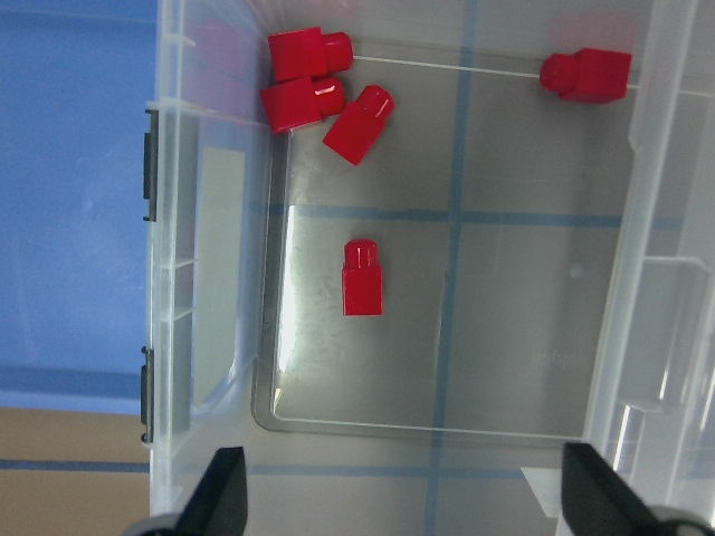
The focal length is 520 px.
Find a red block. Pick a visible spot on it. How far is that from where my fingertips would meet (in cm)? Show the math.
Where the fingertips would meet: pixel (400, 455), depth ≈ 16.0 cm
Red block: pixel (592, 75), depth ≈ 37.6 cm
Forward = object depth − fingertip depth = 37.6 − 16.0 = 21.6 cm
Right of the fingertips ≈ 15.6 cm
Down from the fingertips ≈ -19.9 cm
Straight-line distance = √(forward² + right² + down²) = √(21.6² + 15.6² + (-19.9)²) = 33.3 cm
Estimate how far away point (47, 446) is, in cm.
45.8
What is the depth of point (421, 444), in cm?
46.5
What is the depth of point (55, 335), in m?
0.433
